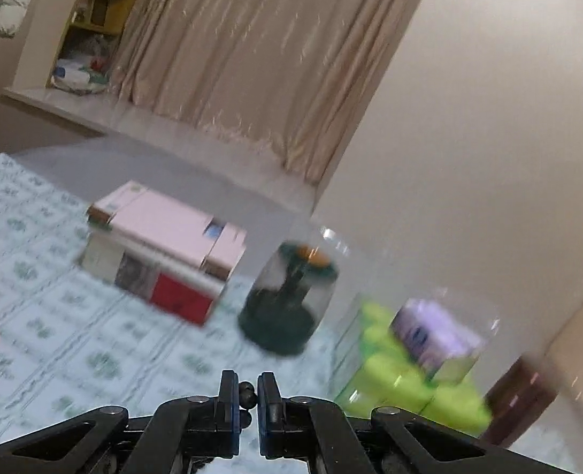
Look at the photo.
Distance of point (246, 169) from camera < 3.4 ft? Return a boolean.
False

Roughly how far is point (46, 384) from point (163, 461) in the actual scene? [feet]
1.3

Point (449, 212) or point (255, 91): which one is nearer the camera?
point (449, 212)

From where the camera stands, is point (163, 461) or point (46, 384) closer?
point (163, 461)

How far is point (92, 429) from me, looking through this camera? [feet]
0.2

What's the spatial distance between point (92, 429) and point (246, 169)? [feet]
5.4

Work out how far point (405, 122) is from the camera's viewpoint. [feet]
4.3

